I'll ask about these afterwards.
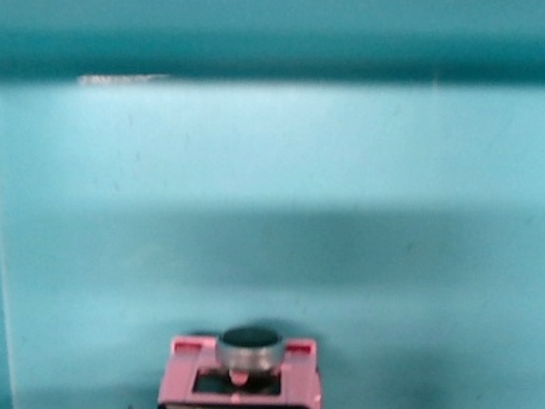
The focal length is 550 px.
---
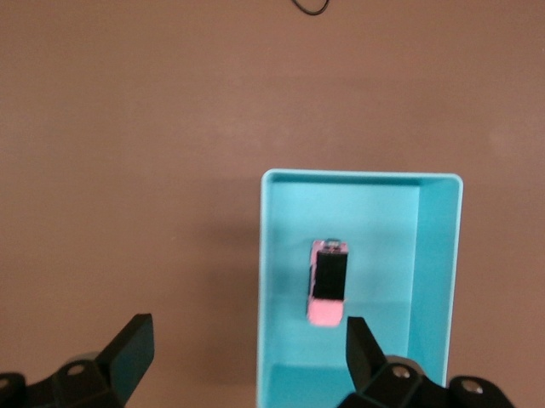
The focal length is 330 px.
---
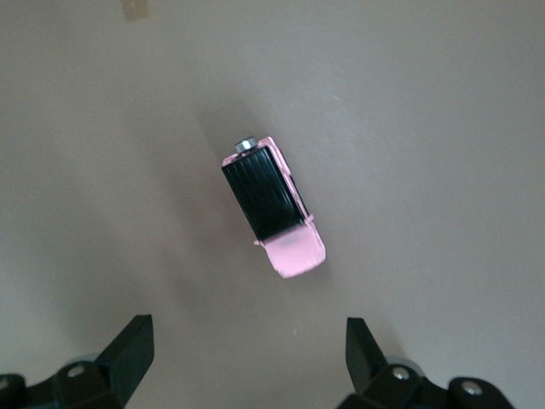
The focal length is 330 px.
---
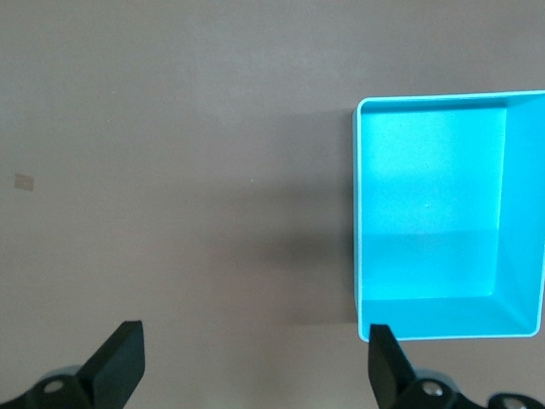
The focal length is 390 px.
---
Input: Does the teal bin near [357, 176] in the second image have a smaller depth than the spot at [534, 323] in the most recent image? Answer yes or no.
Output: yes
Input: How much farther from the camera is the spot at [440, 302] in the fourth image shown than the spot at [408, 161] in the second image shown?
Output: 9.8 cm
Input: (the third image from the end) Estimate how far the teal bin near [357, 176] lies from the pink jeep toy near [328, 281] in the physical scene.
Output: 15.1 cm
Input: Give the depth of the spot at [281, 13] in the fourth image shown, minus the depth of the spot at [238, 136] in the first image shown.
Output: 33.0 cm
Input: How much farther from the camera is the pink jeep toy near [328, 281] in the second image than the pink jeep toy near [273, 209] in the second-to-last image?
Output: 19.5 cm
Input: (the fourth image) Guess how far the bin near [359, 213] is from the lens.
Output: 48.2 cm
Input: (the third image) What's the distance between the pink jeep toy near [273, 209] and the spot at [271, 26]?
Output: 16.5 cm
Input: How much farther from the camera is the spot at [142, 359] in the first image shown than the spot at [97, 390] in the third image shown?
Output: 10.1 cm
